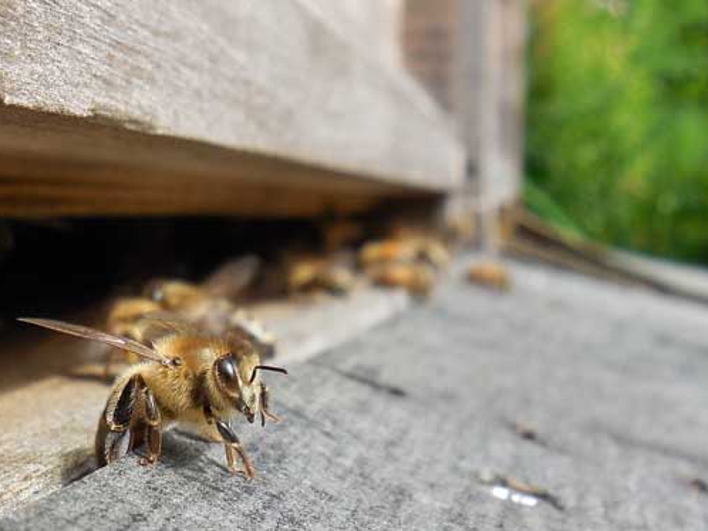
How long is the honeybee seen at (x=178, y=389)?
That's around 0.012 meters.
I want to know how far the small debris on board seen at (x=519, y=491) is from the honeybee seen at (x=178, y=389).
Straight line: 0.019 meters.
